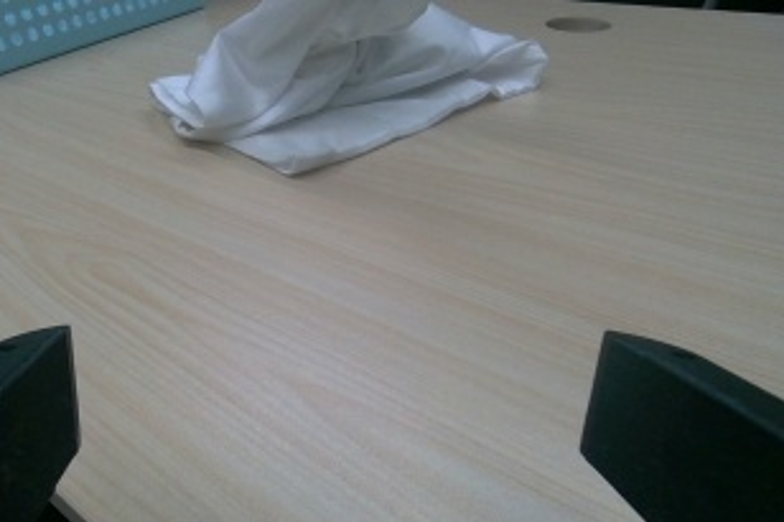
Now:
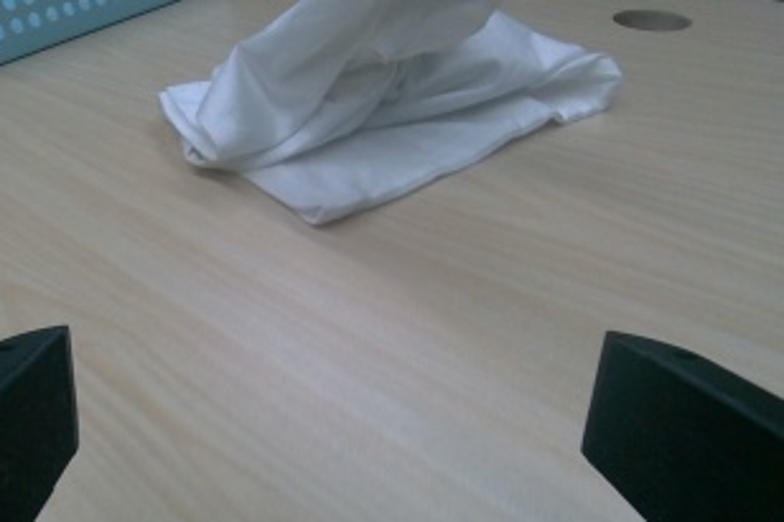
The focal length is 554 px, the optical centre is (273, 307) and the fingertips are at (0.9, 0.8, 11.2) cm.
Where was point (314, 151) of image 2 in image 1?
[288, 123]
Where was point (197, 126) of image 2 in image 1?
[185, 102]
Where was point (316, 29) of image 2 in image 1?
[285, 13]
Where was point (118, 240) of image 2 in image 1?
[120, 194]
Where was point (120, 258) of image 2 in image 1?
[123, 206]
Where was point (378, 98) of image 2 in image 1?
[340, 79]
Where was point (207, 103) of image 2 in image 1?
[194, 81]
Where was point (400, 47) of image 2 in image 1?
[357, 26]
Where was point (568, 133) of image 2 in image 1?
[506, 106]
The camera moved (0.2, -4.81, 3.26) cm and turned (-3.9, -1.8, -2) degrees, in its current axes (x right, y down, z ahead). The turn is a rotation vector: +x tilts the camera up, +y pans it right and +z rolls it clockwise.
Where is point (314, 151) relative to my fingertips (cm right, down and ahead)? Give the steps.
Same point in image 1: (288, 123)
Lens distortion: small
Corrected for the turn = (288, 123) rotated by (3.9, 1.8, 2) degrees = (313, 81)
Parallax in y = 81 - 151 = -70 px
Pixels from centre = 81 - 307 = -226 px
Depth = (focal length × move down - pixels from centre × move ahead) / parallax = (554 × (-4.81) - (-226) × 3.26) / (-70) = (-2664.74 - (-736.76)) / (-70) = -1927.98 / (-70) = 27.5 cm
Right of the camera = (x - centre x) × depth / focal length = (314 - 273) × 27.5 / 554 = 2.0 cm
Down from the camera = (y - centre y) × depth / focal length = (151 - 307) × 27.5 / 554 = -7.7 cm
From the fingertips = (right, down, depth) - fingertips = (2.0, -7.7, 27.5) - (0.9, 0.8, 11.2) = (1.1, -8.5, 16.3) cm
If I closed now, would that point be between the fingertips? no
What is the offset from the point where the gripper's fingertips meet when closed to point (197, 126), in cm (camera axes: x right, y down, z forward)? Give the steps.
Same point in image 1: (185, 102)
Lens distortion: small
Corrected for the turn = (185, 102) rotated by (3.9, 1.8, 2) degrees = (209, 56)
Parallax in y = 56 - 126 = -70 px
Pixels from centre = 56 - 307 = -251 px
Depth = (focal length × move down - pixels from centre × move ahead) / parallax = (554 × (-4.81) - (-251) × 3.26) / (-70) = (-2664.74 - (-818.26)) / (-70) = -1846.48 / (-70) = 26.4 cm
Right of the camera = (x - centre x) × depth / focal length = (197 - 273) × 26.4 / 554 = -3.6 cm
Down from the camera = (y - centre y) × depth / focal length = (126 - 307) × 26.4 / 554 = -8.6 cm
From the fingertips = (right, down, depth) - fingertips = (-3.6, -8.6, 26.4) - (0.9, 0.8, 11.2) = (-4.5, -9.4, 15.2) cm
If I closed now, would that point be between the fingertips? no
